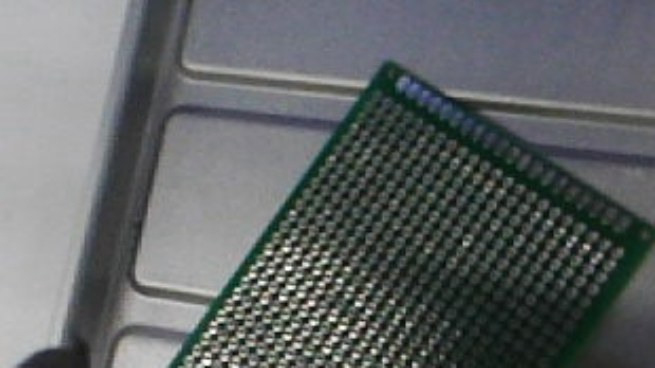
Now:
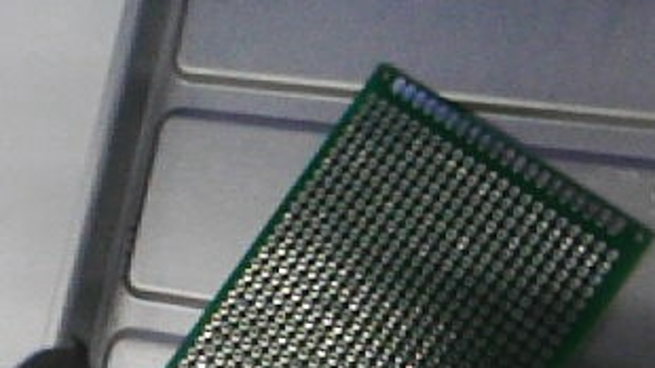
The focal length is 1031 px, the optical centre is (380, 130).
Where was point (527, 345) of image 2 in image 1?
[532, 343]
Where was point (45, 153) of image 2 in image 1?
[49, 151]
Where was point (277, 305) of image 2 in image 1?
[283, 302]
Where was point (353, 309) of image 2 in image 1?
[359, 306]
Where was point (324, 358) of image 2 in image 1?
[329, 355]
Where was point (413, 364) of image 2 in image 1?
[418, 361]
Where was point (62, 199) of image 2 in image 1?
[66, 197]
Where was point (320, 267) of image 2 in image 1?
[325, 264]
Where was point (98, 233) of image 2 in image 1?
[102, 231]
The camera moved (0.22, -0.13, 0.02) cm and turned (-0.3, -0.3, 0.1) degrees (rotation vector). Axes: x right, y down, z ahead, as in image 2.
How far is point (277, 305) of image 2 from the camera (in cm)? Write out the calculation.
In image 1: (283, 302)
Lens distortion: small
Corrected for the turn = (283, 302) rotated by (0.3, 0.3, -0.1) degrees = (289, 297)
Shift in x = 289 - 277 = 12 px
Pixels from centre = 289 - 380 = -91 px
Depth = (focal length × move right - pixels from centre × move ahead) / shift = (1031 × 0.22 - (-91) × 0.02) / 12 = (226.82 - (-1.82)) / 12 = 228.64 / 12 = 19.1 cm
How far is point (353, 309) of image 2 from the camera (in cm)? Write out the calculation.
In image 1: (359, 306)
Lens distortion: small
Corrected for the turn = (359, 306) rotated by (0.3, 0.3, -0.1) degrees = (365, 300)
Shift in x = 365 - 353 = 12 px
Pixels from centre = 365 - 380 = -15 px
Depth = (focal length × move right - pixels from centre × move ahead) / shift = (1031 × 0.22 - (-15) × 0.02) / 12 = (226.82 - (-0.3)) / 12 = 227.12 / 12 = 18.9 cm
